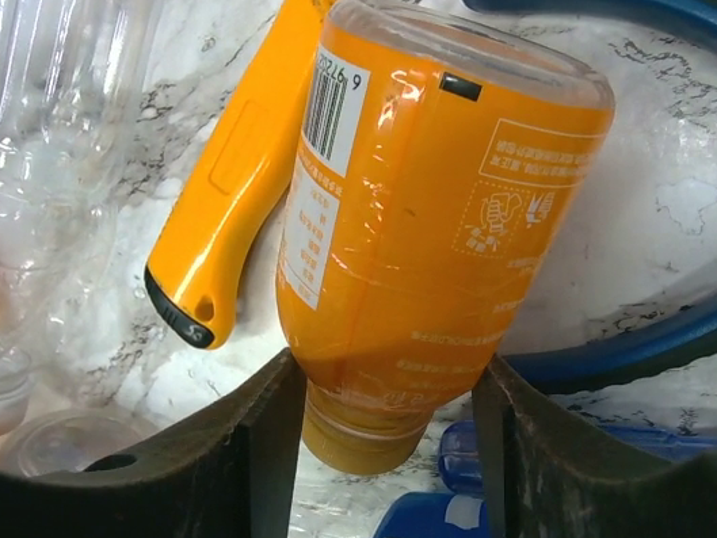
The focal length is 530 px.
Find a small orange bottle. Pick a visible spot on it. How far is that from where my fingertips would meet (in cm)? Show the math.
Where the fingertips would meet: at (393, 361), depth ≈ 14.9 cm
Small orange bottle: at (452, 138), depth ≈ 8.8 cm
Ahead = object depth − fingertip depth = 8.8 − 14.9 = -6.1 cm
Right of the fingertips ≈ 1.2 cm
Down from the fingertips ≈ -4.5 cm
Total distance = √(ahead² + right² + down²) = √((-6.1)² + 1.2² + (-4.5)²) = 7.7 cm
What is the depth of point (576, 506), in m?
0.063
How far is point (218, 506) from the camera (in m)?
0.085
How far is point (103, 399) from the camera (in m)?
0.235
